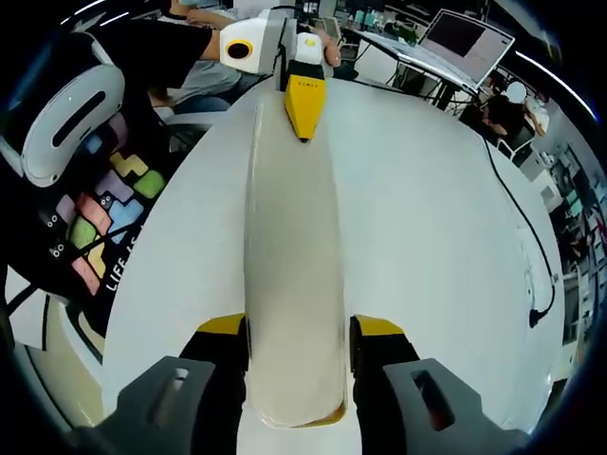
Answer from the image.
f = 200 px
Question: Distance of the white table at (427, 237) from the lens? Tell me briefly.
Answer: Looks like 18.1 cm.

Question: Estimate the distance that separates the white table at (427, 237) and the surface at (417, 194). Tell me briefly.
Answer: Looks like 5.6 cm.

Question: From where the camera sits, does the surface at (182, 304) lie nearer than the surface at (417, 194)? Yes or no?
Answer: Yes

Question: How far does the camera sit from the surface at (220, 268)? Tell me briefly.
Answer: 14.8 cm from the camera.

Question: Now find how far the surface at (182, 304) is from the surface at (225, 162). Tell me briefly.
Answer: Estimated: 15.0 cm.

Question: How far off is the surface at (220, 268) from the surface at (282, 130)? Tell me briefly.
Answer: roughly 11.4 cm

